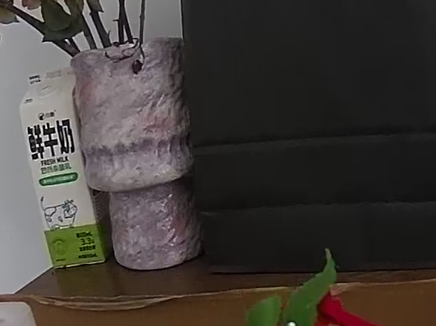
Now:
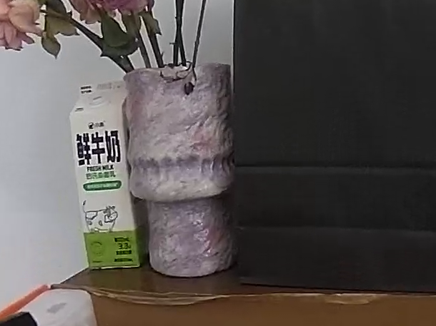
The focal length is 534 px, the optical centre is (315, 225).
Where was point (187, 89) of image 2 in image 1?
[135, 68]
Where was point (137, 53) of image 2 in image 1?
[81, 35]
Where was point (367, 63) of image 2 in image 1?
[327, 22]
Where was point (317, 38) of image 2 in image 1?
[271, 0]
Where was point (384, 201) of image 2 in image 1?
[357, 173]
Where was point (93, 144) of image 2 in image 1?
[45, 136]
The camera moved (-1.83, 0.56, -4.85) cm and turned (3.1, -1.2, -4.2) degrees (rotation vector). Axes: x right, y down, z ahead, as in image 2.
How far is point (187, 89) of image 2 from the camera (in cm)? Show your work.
Same point in image 1: (135, 68)
Lens distortion: too large to triangulate
Depth by eye ≈ 54.5 cm
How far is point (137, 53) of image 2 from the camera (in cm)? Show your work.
Same point in image 1: (81, 35)
Lens distortion: too large to triangulate
Depth by eye ≈ 59.6 cm
